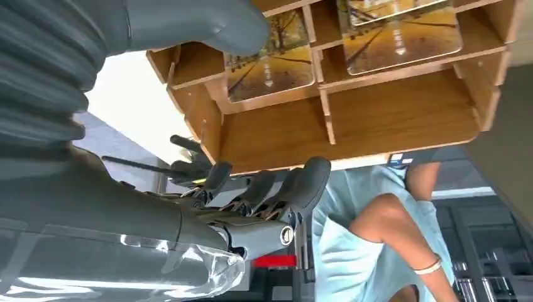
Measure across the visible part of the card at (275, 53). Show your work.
True size ≈ 5.3 cm
Opposite edges: (225, 65), (309, 46)
Size in the image = √((309 − 225)² + (65 − 46)²) = 86 px
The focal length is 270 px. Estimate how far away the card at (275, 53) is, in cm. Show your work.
Depth = focal length × true size ÷ size in the image = 270 × 5.3 ÷ 86 = 16.6 cm
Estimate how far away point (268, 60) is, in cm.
16.3
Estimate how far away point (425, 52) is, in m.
0.137
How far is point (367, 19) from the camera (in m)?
0.129
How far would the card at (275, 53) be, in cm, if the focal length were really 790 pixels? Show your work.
Depth = focal length × true size ÷ size in the image = 790 × 5.3 ÷ 86 = 48.7 cm
